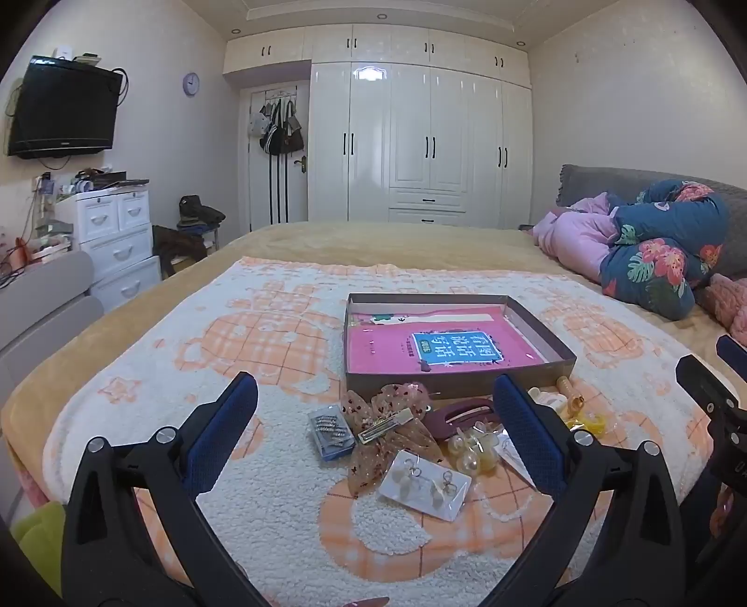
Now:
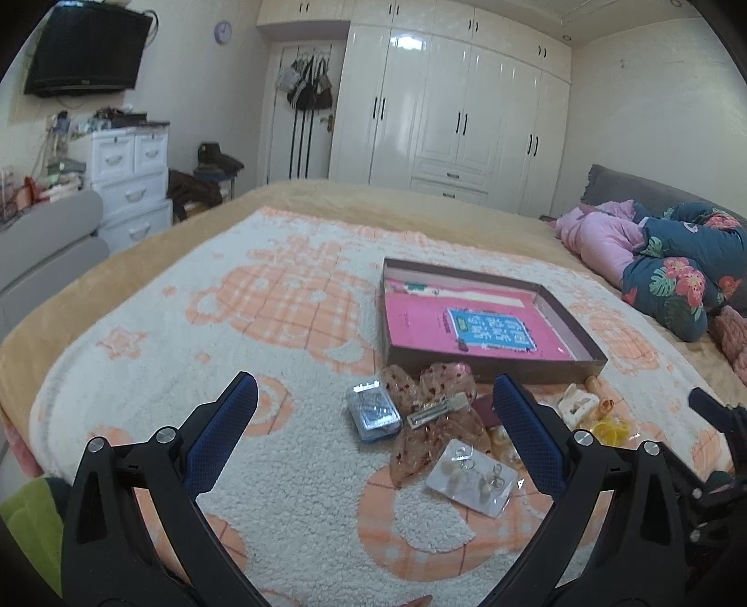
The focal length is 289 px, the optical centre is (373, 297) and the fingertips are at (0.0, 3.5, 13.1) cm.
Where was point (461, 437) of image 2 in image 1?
[409, 449]
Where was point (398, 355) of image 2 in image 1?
[359, 381]
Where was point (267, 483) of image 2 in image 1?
[243, 497]
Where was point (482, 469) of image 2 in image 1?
[431, 477]
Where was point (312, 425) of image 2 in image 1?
[280, 447]
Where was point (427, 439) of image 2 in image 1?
[378, 453]
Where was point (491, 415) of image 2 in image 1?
[446, 427]
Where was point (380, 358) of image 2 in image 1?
[344, 386]
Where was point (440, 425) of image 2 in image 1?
[389, 439]
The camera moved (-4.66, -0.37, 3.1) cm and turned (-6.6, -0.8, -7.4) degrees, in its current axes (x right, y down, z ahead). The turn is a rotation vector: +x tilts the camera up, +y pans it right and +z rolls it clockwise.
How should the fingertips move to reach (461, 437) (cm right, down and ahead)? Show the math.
In image 1: (409, 449)
Lens distortion: too large to triangulate
Estimated depth ≈ 18.3 cm
Right of the camera ≈ 6.4 cm
Down from the camera ≈ 10.1 cm
From the fingertips = (right, down, depth) − fingertips = (6.4, 10.1, 18.3) − (0.0, 3.5, 13.1) = (6.4, 6.6, 5.2) cm
Between the fingers? no
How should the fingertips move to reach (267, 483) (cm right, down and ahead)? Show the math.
In image 1: (243, 497)
Lens distortion: too large to triangulate
Estimated depth ≈ 15.4 cm
Right of the camera ≈ -7.1 cm
Down from the camera ≈ 12.5 cm
From the fingertips = (right, down, depth) − fingertips = (-7.1, 12.5, 15.4) − (0.0, 3.5, 13.1) = (-7.1, 9.0, 2.3) cm
Between the fingers? no
